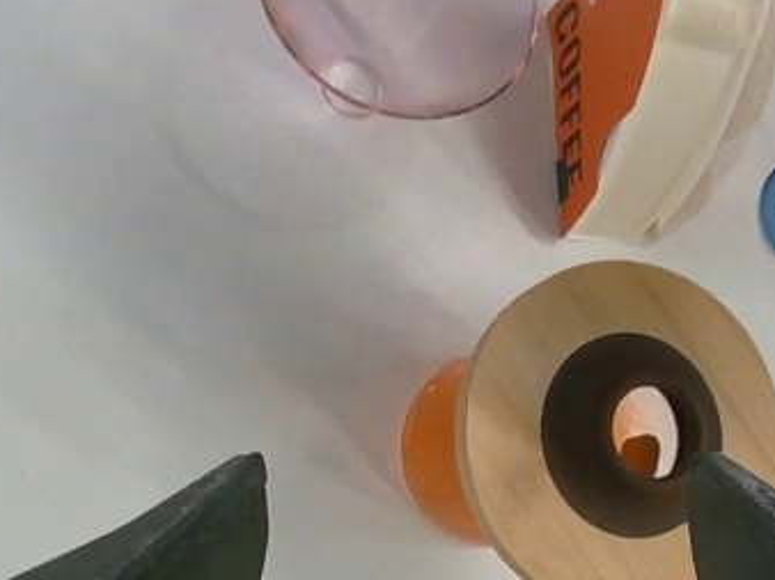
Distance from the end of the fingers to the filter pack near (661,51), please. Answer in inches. 11.2
